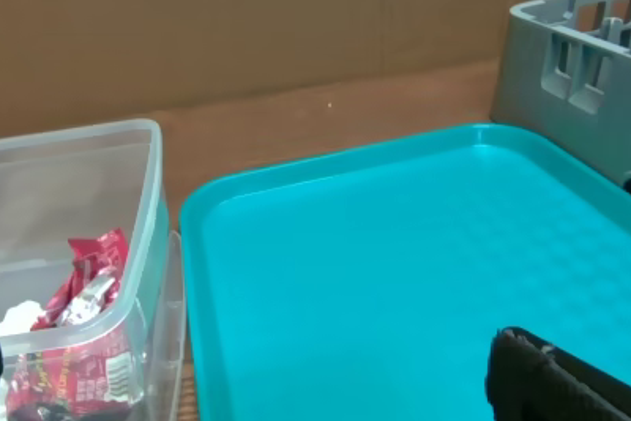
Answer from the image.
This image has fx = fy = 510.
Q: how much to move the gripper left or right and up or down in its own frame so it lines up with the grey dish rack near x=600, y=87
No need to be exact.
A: 25 cm to the right, 4 cm down
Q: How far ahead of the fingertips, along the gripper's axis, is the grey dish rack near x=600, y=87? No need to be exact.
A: approx. 28 cm
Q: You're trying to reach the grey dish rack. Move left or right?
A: right
